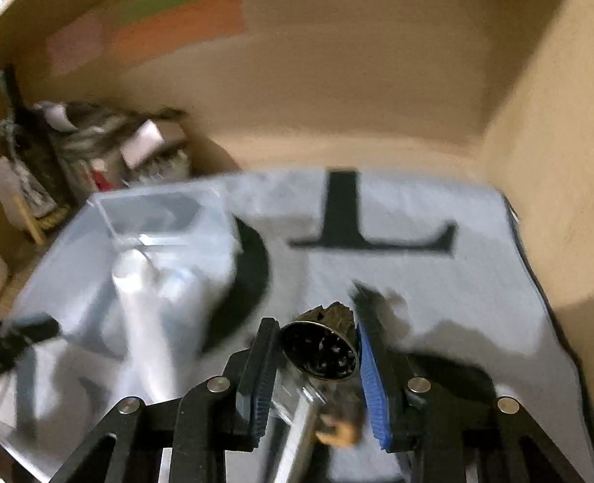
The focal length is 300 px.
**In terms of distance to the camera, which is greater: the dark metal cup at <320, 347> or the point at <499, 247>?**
point at <499, 247>

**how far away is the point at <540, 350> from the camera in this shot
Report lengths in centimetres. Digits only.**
16.0

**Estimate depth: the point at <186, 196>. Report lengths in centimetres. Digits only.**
25.6

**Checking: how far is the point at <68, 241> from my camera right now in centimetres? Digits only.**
30.3

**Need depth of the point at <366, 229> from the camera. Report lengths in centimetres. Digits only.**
29.5

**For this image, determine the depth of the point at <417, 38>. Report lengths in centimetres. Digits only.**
28.1

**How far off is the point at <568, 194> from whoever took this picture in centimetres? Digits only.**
16.4

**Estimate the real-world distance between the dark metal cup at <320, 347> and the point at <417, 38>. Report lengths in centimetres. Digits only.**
36.0

